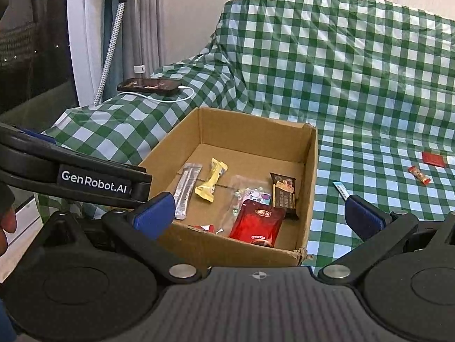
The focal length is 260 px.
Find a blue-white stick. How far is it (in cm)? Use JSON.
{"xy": [341, 190], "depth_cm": 56.8}
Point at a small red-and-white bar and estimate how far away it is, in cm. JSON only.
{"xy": [419, 175], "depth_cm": 60.1}
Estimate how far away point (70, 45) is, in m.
0.900
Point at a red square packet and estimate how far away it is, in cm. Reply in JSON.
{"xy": [433, 159], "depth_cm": 67.2}
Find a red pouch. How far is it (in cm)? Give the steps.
Location: (258, 223)
Endpoints: (237, 218), (279, 229)
Size in pixels = √((279 - 237)² + (229 - 218)²) = 43 px
True size ≈ 7.3 cm
Distance from the camera = focal length · true size / size in pixels = 260 · 7.3 / 43 = 44.1 cm
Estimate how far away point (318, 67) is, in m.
0.786
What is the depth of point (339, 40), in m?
0.747
